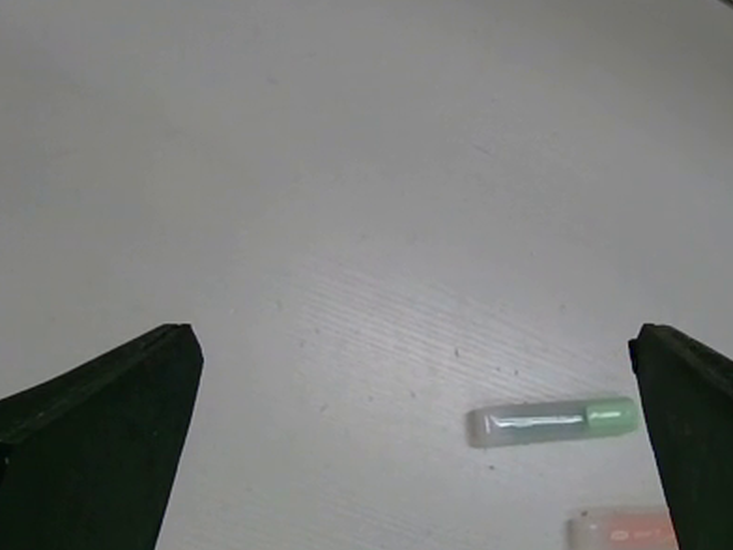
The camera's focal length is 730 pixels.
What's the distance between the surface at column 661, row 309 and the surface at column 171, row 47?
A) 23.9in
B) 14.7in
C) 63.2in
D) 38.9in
B)
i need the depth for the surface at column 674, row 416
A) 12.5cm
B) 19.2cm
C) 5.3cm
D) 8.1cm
A)
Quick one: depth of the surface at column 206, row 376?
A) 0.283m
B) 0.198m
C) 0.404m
C)
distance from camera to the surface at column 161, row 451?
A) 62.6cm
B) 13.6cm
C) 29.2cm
B)
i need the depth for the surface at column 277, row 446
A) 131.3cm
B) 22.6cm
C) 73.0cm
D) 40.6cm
D)
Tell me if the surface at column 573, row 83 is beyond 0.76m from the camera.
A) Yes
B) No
B)
